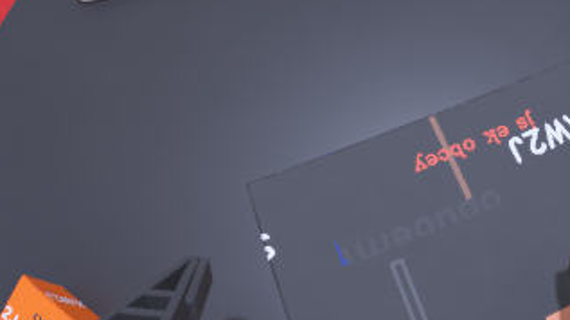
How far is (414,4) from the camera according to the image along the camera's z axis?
0.620 ft

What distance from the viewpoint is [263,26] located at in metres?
0.200

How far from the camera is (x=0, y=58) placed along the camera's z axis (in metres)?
0.228

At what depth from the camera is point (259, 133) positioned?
0.183 m

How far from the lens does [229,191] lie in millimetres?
177

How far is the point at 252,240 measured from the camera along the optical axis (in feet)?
0.556

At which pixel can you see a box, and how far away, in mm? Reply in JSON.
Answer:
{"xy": [463, 241], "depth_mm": 130}

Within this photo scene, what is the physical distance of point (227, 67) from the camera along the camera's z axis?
19.6 centimetres
